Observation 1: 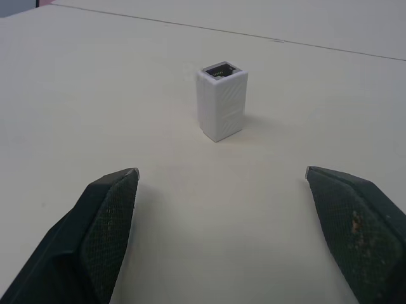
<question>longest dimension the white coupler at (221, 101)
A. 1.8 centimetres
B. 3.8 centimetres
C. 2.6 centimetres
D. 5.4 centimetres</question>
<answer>B</answer>
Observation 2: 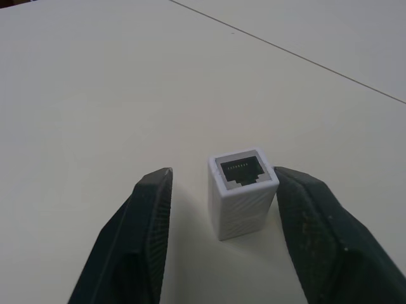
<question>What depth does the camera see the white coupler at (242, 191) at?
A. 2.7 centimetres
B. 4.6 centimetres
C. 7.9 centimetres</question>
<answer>C</answer>
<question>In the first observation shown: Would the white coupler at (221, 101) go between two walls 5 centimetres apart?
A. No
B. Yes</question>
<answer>B</answer>
